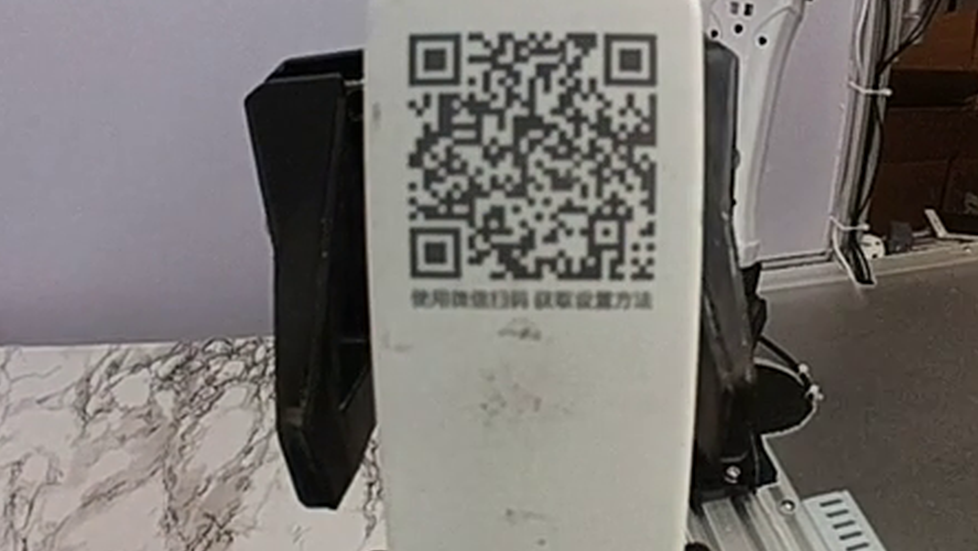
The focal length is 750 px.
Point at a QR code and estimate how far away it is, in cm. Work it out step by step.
Pixel: (536, 157)
Edges: (408, 157), (657, 157)
Apparent span = 657 - 408 = 249 px
Actual span ≈ 2.5 cm
Depth = focal length × actual span / apparent span = 750 × 2.5 / 249 = 7.5 cm
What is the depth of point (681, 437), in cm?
7.6
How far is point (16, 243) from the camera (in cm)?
65.5
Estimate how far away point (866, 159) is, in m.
0.734
